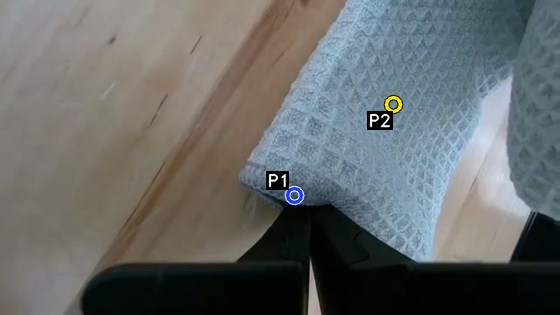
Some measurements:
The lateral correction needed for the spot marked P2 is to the right.
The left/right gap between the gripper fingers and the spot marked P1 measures 0.6 centimetres to the left.
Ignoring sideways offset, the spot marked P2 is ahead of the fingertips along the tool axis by 2.0 centimetres.
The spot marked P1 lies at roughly 9.0 centimetres from the camera.
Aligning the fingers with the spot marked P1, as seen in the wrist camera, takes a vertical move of 1.5 centimetres up.
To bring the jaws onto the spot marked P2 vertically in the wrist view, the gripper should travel 3.7 centimetres up.
